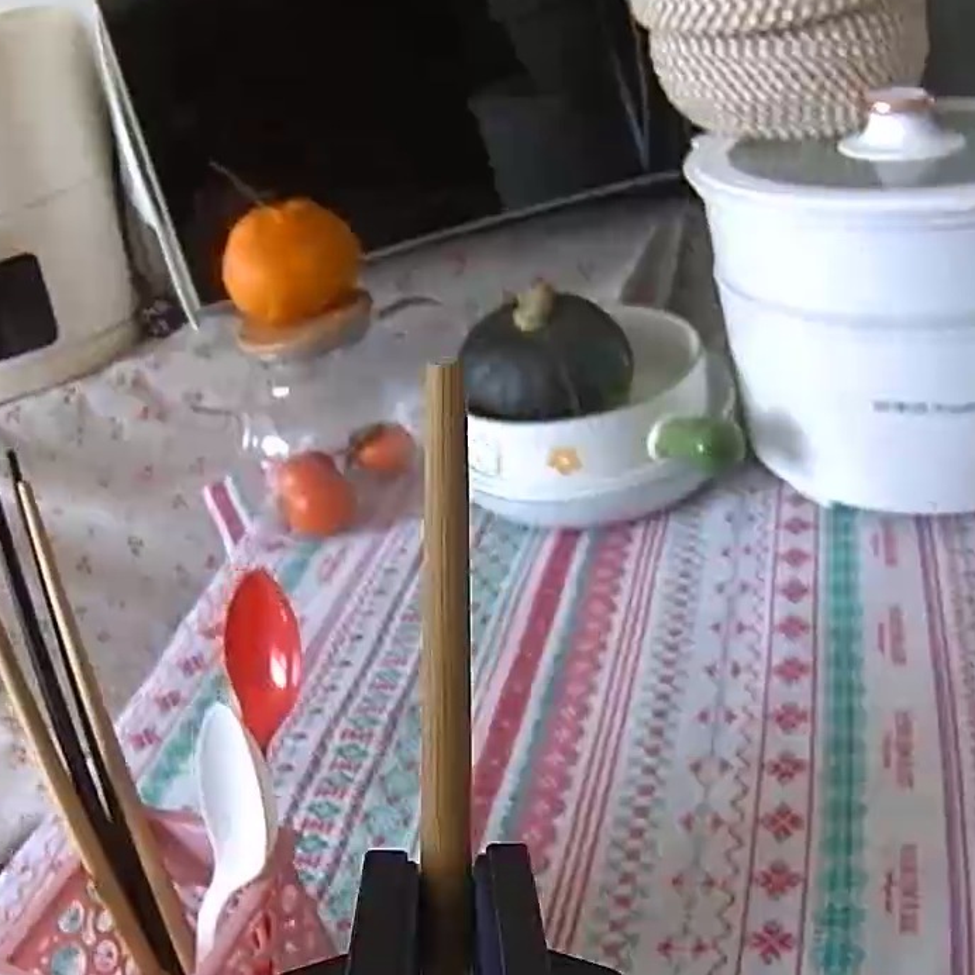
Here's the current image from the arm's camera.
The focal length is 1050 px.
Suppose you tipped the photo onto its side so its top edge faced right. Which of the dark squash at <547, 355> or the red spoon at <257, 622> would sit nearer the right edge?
the dark squash
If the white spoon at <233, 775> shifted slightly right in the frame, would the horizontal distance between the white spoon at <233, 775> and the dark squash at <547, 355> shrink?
yes
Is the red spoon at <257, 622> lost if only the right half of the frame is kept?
yes
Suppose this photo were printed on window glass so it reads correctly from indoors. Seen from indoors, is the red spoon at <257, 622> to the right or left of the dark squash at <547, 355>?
left
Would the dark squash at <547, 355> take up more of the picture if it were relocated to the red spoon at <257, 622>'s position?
yes
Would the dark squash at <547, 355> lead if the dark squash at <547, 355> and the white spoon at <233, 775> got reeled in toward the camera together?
no
